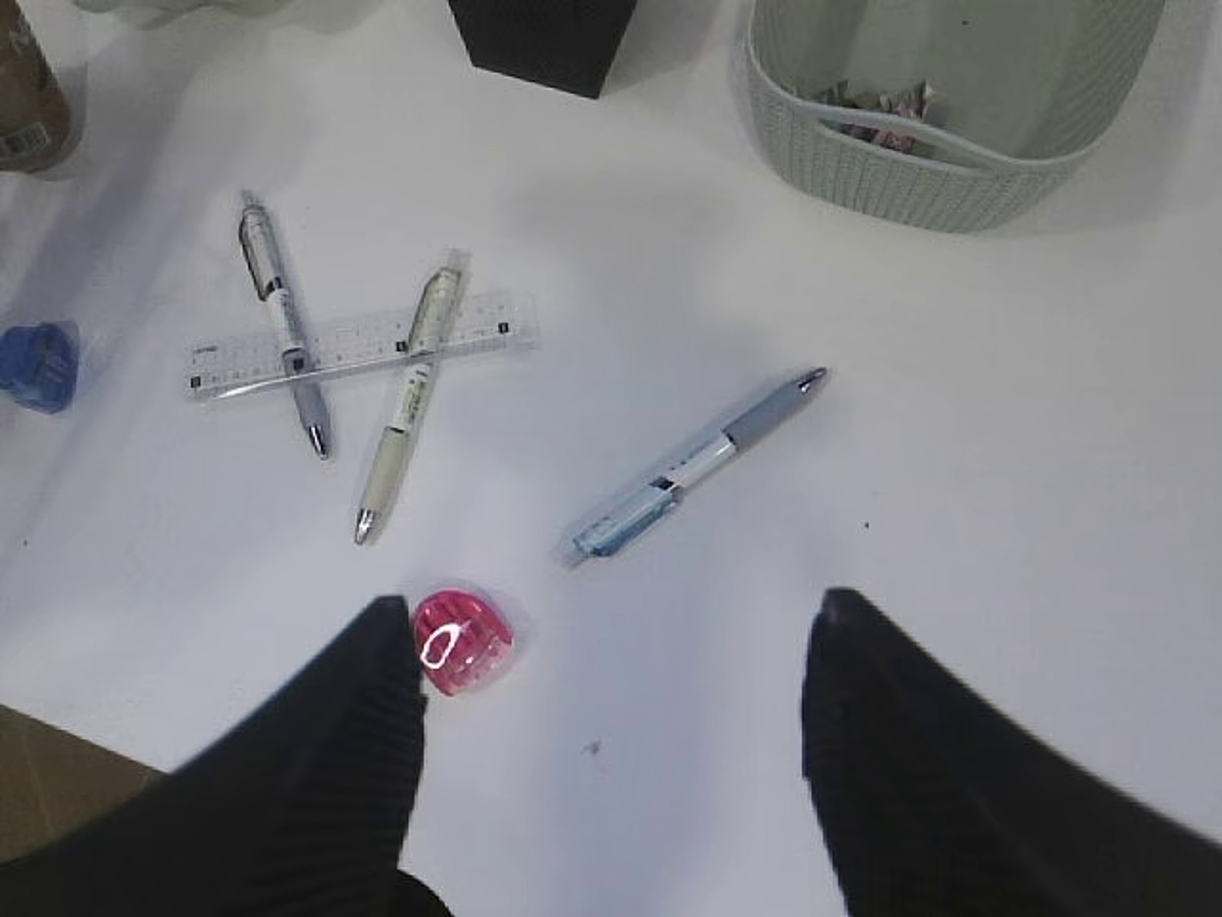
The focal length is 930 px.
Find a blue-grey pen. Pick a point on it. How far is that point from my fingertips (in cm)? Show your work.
Where the fingertips would meet: at (605, 618), depth ≈ 12.1 cm
Blue-grey pen: at (655, 497), depth ≈ 41.5 cm
Ahead = object depth - fingertip depth = 41.5 - 12.1 = 29.4 cm
Right of the fingertips ≈ 2.0 cm
Down from the fingertips ≈ 0.8 cm
Straight-line distance = √(ahead² + right² + down²) = √(29.4² + 2.0² + 0.8²) = 29.5 cm
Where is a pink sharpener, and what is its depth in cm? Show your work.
Location: (464, 639)
Edges: (432, 596), (486, 678)
Span in the image = √((486 - 432)² + (678 - 596)²) = 98 px
True span ≈ 4.2 cm
Distance = focal length × true span / span in the image = 930 × 4.2 / 98 = 39.9 cm
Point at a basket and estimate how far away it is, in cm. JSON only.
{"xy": [1033, 77], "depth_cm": 45.7}
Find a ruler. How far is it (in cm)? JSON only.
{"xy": [231, 367], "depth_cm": 45.5}
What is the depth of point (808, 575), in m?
0.410
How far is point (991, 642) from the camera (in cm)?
39.5
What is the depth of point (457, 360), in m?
0.453
